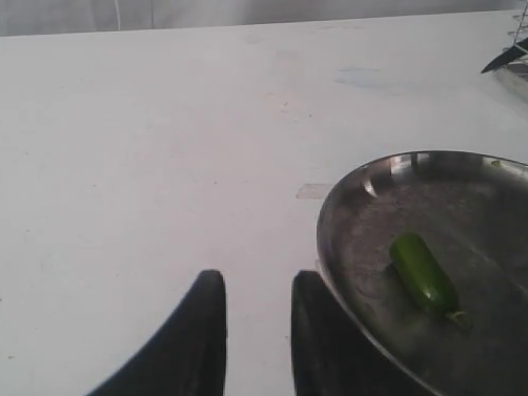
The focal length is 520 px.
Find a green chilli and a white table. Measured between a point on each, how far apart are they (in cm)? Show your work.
Green chilli: pixel (423, 275), depth: about 31.5 cm
White table: pixel (108, 151), depth: about 44.9 cm
Offset in the image plane: about 24.2 cm
Depth offset = 44.9 - 31.5 = 13.4 cm
Straight-line distance = sqrt(offset in the image plane^2 + depth offset^2) = sqrt(24.2^2 + 13.4^2) = 27.7 cm
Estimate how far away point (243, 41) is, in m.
0.697
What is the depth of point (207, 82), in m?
0.581
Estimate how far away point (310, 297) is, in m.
0.109
